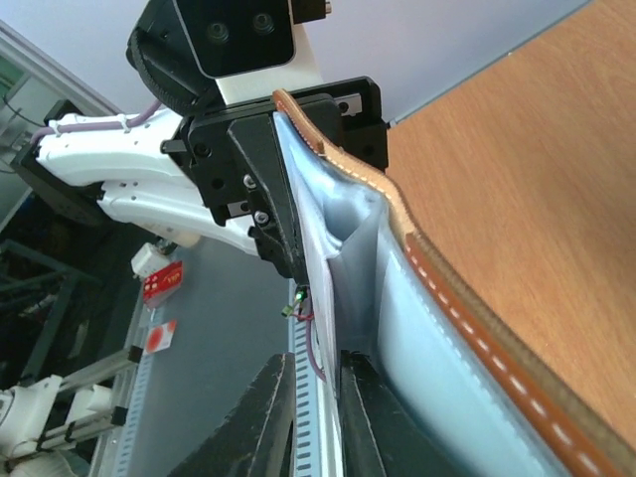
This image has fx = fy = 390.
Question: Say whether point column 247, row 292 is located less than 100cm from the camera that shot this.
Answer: Yes

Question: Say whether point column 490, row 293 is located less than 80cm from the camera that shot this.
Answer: Yes

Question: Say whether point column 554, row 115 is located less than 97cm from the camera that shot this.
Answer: Yes

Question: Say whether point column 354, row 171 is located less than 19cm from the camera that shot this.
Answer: Yes

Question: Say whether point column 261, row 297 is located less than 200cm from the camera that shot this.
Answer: Yes

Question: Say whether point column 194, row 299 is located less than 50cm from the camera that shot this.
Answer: No

